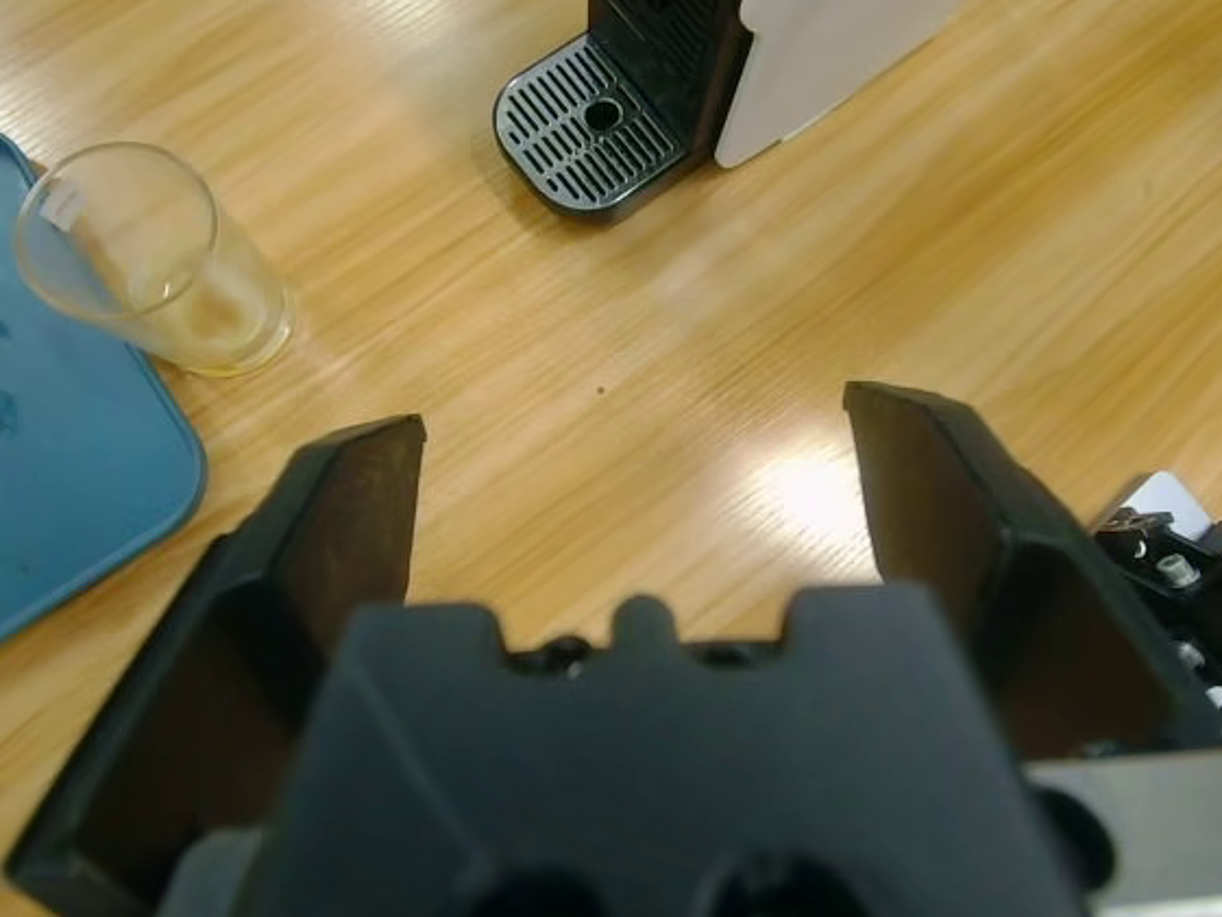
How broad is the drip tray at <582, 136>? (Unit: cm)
7.3 cm.

